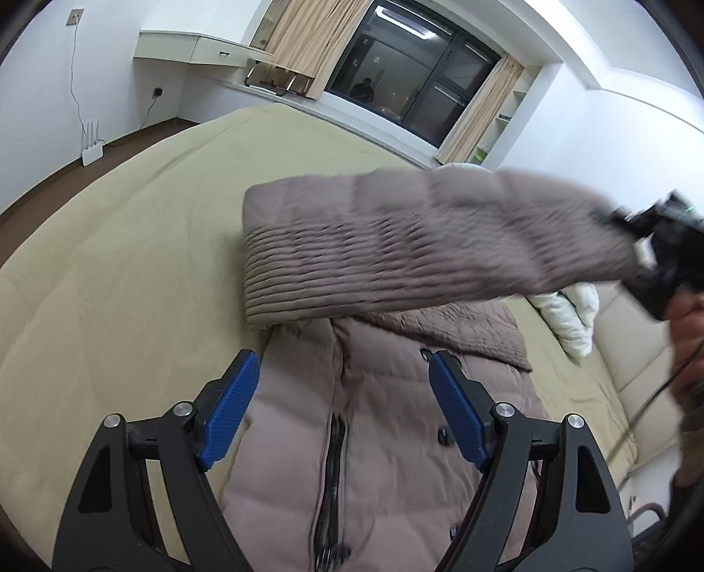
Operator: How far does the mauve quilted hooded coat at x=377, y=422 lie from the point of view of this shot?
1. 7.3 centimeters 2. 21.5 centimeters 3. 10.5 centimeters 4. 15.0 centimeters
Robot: 2. 21.5 centimeters
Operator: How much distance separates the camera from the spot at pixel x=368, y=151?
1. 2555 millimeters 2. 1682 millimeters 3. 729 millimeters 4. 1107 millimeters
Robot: 4. 1107 millimeters
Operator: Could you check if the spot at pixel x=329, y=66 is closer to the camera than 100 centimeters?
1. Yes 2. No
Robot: 2. No
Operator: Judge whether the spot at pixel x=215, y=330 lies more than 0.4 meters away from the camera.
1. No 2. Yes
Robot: 1. No
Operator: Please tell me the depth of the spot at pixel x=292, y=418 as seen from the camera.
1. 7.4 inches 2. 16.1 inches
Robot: 1. 7.4 inches
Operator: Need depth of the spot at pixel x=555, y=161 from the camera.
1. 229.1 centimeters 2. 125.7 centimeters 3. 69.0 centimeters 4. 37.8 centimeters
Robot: 1. 229.1 centimeters
